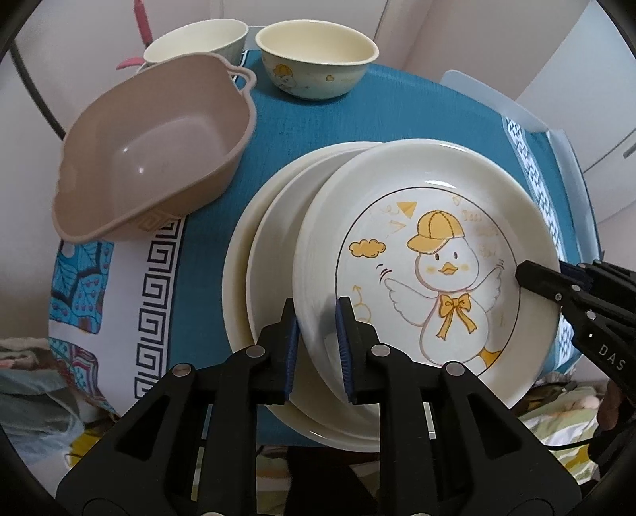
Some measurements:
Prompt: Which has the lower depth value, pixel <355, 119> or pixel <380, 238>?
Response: pixel <380, 238>

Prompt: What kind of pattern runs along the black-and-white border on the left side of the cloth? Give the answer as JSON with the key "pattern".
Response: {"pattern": "Greek key"}

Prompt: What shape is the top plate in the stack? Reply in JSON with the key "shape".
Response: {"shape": "round"}

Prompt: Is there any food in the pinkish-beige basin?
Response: No, the basin is empty.

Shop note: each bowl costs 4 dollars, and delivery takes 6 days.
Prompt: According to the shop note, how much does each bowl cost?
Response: Each bowl costs 4 dollars.

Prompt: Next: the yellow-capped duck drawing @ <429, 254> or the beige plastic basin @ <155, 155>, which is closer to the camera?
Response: the yellow-capped duck drawing

